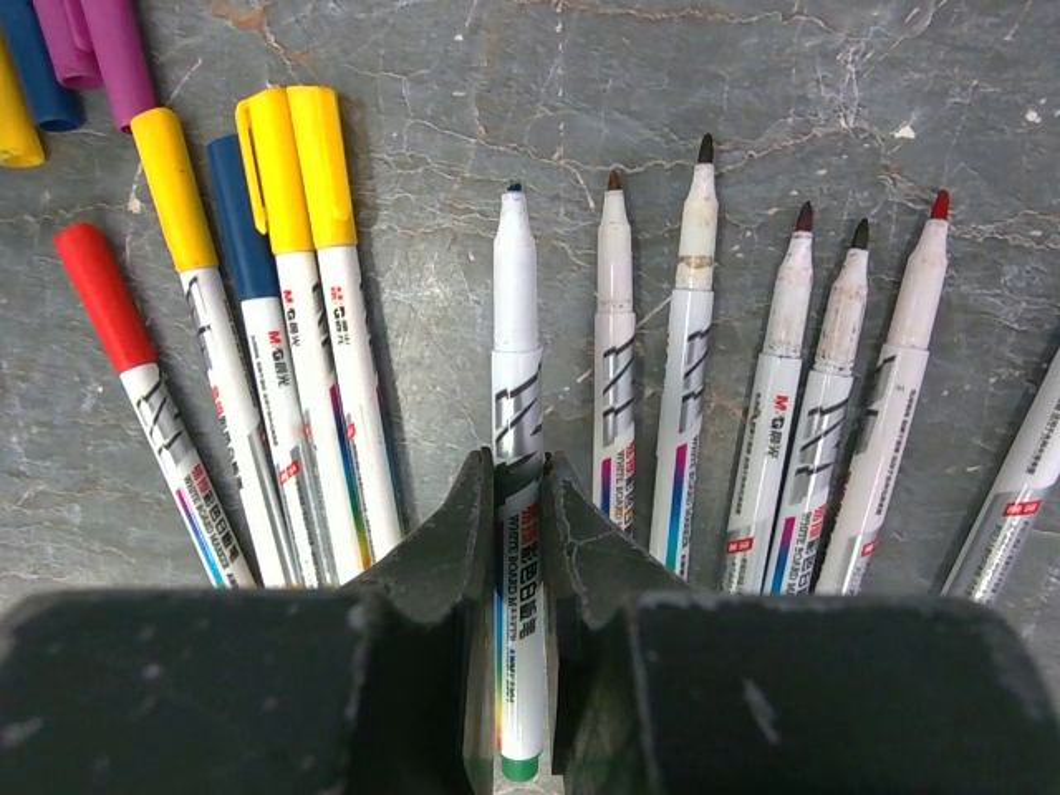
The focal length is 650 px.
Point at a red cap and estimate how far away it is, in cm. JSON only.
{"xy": [103, 290], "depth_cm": 17.7}
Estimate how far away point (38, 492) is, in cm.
20.2
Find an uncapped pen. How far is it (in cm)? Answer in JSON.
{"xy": [517, 315], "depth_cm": 12.9}
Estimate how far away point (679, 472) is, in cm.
15.8
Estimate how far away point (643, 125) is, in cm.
15.6
